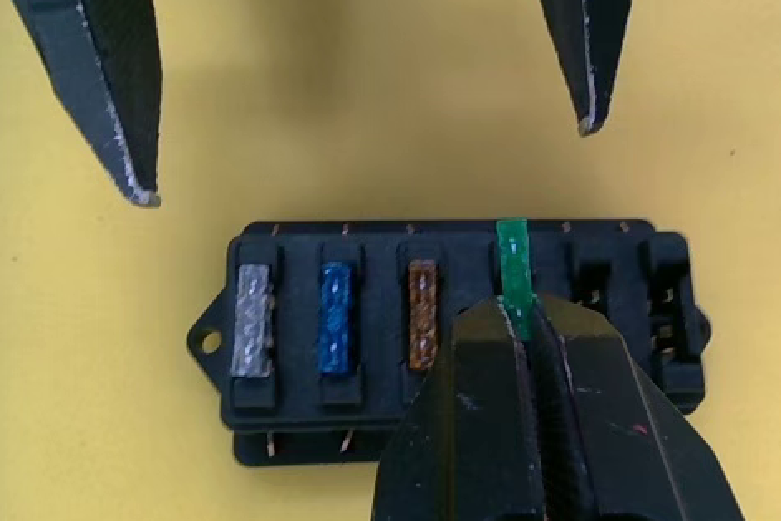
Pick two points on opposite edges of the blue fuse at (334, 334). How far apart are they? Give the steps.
Actual size ≈ 2.0 cm
Edges: (333, 374), (336, 262)
Size in pixels = √((336 - 333)² + (374 - 262)²) = 112 px
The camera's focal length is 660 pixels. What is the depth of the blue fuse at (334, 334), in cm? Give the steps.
Depth = focal length × actual size / size in pixels = 660 × 2.0 / 112 = 11.8 cm
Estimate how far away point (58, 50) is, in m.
0.10
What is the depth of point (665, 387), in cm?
12.5
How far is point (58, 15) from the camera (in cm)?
9.4
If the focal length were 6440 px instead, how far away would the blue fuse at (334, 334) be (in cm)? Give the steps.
Depth = focal length × actual size / size in pixels = 6440 × 2.0 / 112 = 115.0 cm
